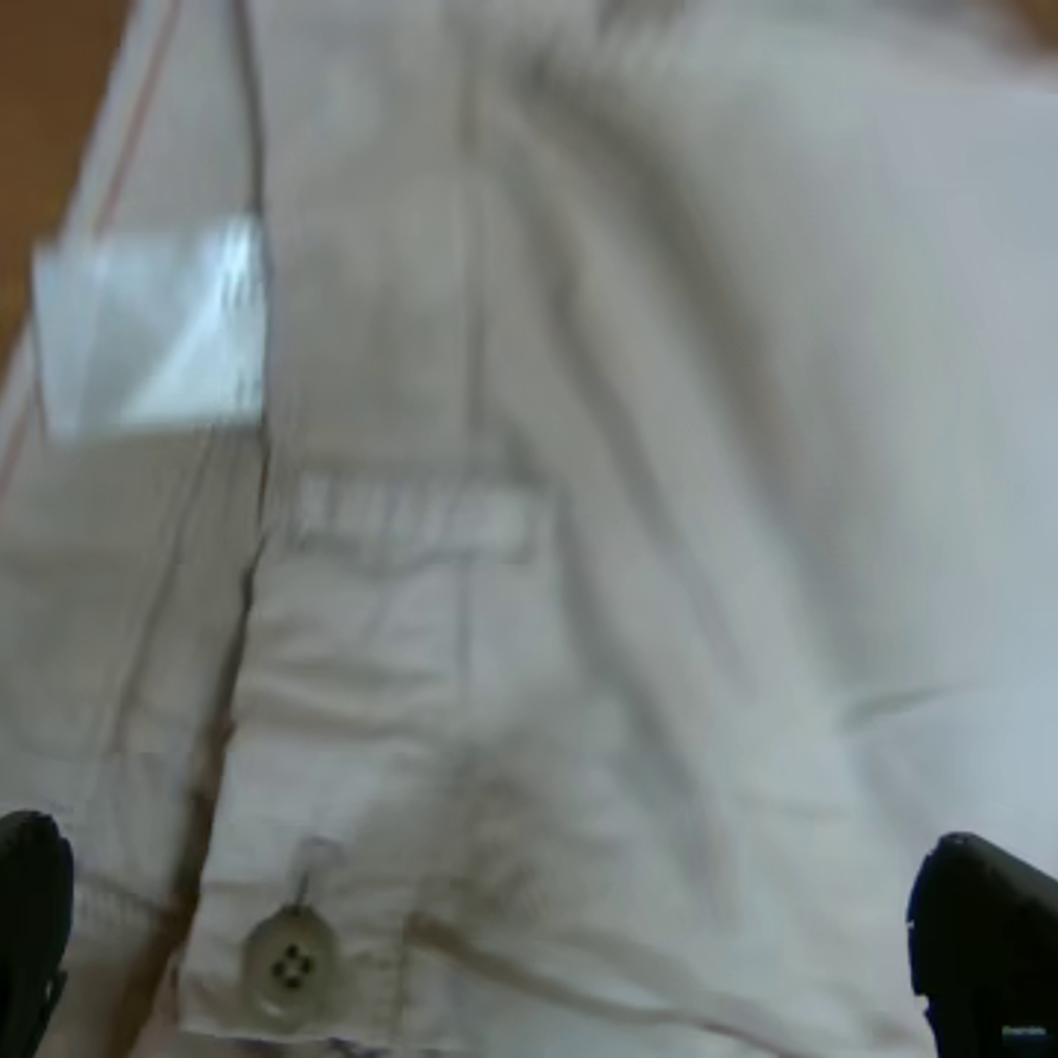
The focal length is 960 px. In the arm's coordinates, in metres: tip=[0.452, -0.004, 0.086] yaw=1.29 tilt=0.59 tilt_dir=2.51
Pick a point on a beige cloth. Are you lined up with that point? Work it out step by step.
Beige cloth: at (768, 545)
Where the gripper would land: (385, 746)
Gap right in the picture ≈ 0.082 m
Gap up in the picture ≈ 0.043 m
Picture right, in the arm's axes = (cos(yaw), sin(yaw)) = (cos(1.29), sin(1.29)) = (0.277, 0.961)
Picture up, in the arm's axes = (-sin(yaw), cos(yaw)) = (-0.961, 0.277)
Move = gap right * picture right + gap up * picture up = 0.082 * (0.277, 0.961) + 0.043 * (-0.961, 0.277) = (-0.019, 0.091) m
Target = tip + move = (0.452, -0.004) + (-0.019, 0.091) = (0.433, 0.087) m
Length of the move = sqrt((-0.019)^2 + 0.091^2) = 0.093 m
Lined up (within 0.02 m)? 0.093 >= 0.02, so no
